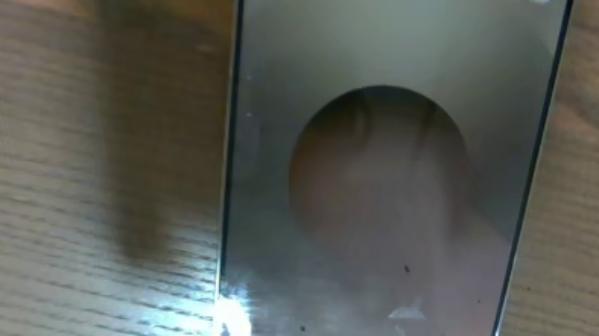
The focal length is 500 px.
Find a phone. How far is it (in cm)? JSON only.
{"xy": [396, 60], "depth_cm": 11.4}
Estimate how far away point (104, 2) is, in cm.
11.8
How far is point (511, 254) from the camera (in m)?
0.128
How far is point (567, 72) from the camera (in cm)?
12.6
